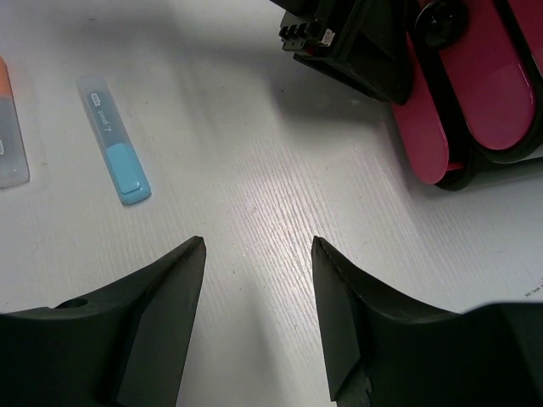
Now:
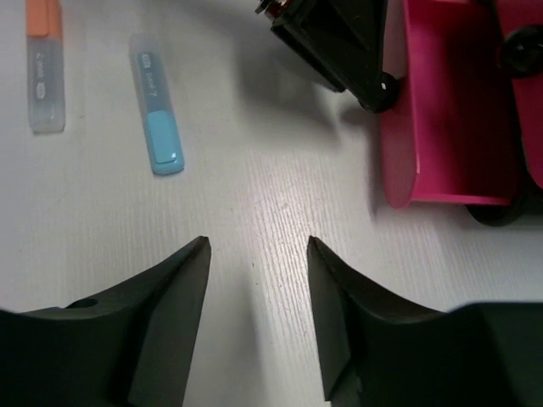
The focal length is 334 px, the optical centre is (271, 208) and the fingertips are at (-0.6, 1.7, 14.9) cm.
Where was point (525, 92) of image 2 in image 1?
[450, 60]
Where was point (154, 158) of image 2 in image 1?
[120, 189]
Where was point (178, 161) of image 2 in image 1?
[144, 188]
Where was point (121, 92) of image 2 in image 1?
[79, 134]
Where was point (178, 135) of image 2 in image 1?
[139, 163]
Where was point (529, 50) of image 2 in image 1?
[442, 22]
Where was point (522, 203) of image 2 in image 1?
[472, 164]
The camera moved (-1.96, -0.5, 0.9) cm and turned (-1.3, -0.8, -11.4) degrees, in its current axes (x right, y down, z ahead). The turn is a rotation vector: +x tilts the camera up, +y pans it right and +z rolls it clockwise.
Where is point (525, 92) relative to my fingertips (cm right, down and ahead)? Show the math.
In image 1: (450, 60)
Lens distortion: small
Corrected for the turn = (450, 60) rotated by (1.3, 0.8, 11.4) degrees = (485, 89)
Shift in x = 485 - 525 = -40 px
Pixels from centre = 485 - 271 = 214 px
Depth = (focal length * move right - pixels from centre * move ahead) / shift = (334 * (-1.96) - 214 * 0.9) / (-40) = (-654.64 - 192.6) / (-40) = -847.24 / (-40) = 21.2 cm
Right of the camera ~ 16.4 cm
Down from the camera ~ -7.5 cm
Offset = (right, down, depth) - fingertips = (16.4, -7.5, 21.2) - (-0.6, 1.7, 14.9) = (17.0, -9.2, 6.3) cm
Would closing now pinch that exact spot? no
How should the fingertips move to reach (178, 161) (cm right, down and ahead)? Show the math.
In image 1: (144, 188)
Lens distortion: small
Corrected for the turn = (144, 188) rotated by (1.3, 0.8, 11.4) degrees = (156, 156)
Shift in x = 156 - 178 = -22 px
Pixels from centre = 156 - 271 = -115 px
Depth = (focal length * move right - pixels from centre * move ahead) / shift = (334 * (-1.96) - (-115) * 0.9) / (-22) = (-654.64 - (-103.5)) / (-22) = -551.14 / (-22) = 25.1 cm
Right of the camera = (x - centre x) * depth / focal length = (178 - 271) * 25.1 / 334 = -7.0 cm
Down from the camera = (y - centre y) * depth / focal length = (161 - 208) * 25.1 / 334 = -3.5 cm
Offset = (right, down, depth) - fingertips = (-7.0, -3.5, 25.1) - (-0.6, 1.7, 14.9) = (-6.4, -5.2, 10.2) cm
Would closing now pinch that exact spot? no
